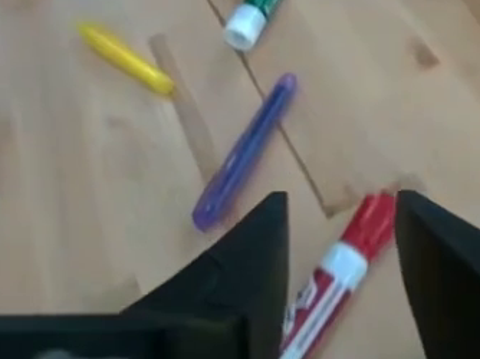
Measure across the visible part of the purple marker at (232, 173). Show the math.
True size ≈ 9.0 cm
Endpoints: (198, 229), (295, 75)
Apparent size = √((295 - 198)² + (229 - 75)²) = 182 px
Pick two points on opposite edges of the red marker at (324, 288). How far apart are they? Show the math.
True size ≈ 1.5 cm
Endpoints: (311, 279), (344, 302)
Apparent size = √((344 - 311)² + (302 - 279)²) = 40 px
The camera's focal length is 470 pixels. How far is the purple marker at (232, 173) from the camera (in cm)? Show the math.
Distance from the camera = focal length · true size / apparent size = 470 · 9.0 / 182 = 23.2 cm
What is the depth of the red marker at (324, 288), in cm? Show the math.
Distance from the camera = focal length · true size / apparent size = 470 · 1.5 / 40 = 17.6 cm
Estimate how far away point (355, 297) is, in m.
0.18
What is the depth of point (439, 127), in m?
0.21
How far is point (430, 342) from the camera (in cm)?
8.6
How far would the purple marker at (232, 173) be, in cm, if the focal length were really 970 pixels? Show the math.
Distance from the camera = focal length · true size / apparent size = 970 · 9.0 / 182 = 48.0 cm
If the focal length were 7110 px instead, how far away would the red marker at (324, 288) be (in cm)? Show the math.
Distance from the camera = focal length · true size / apparent size = 7110 · 1.5 / 40 = 266.6 cm
